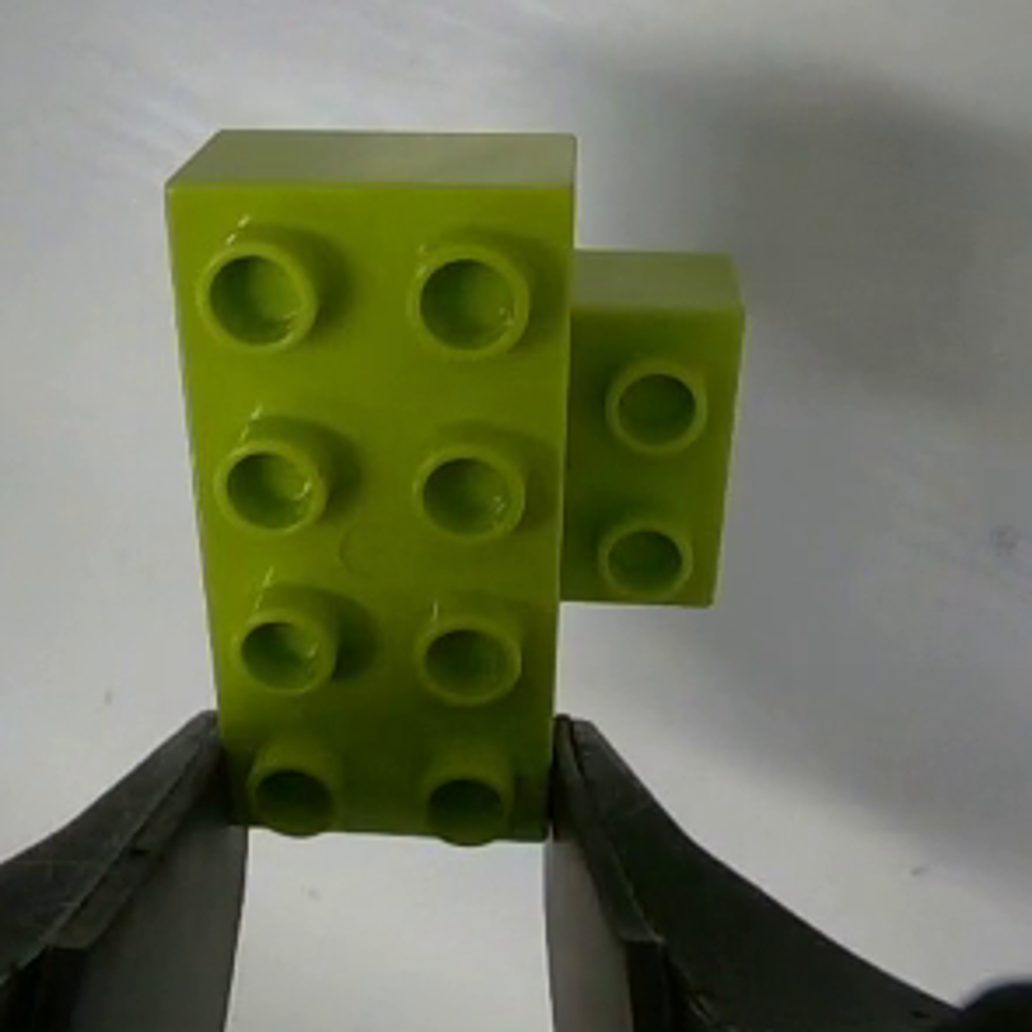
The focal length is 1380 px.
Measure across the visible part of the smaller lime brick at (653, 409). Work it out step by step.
True size ≈ 3.3 cm
Edge pixels: (646, 603), (660, 254)
Size in the image = sqrt((660 - 646)^2 + (603 - 254)^2) = 349 px
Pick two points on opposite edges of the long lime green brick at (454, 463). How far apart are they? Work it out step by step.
True size ≈ 6.3 cm
Edge pixels: (454, 138), (454, 841)
Size in the image = 841 - 138 = 703 px
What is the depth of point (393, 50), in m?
0.174
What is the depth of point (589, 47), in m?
0.165
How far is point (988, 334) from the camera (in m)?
0.167
